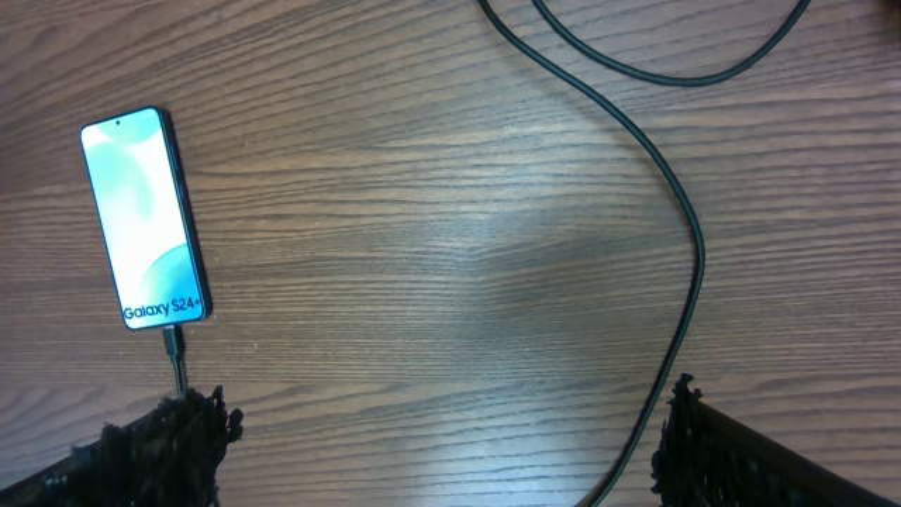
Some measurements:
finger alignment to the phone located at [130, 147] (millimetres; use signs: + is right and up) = -234, +3
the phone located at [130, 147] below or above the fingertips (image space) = above
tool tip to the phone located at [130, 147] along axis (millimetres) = 260
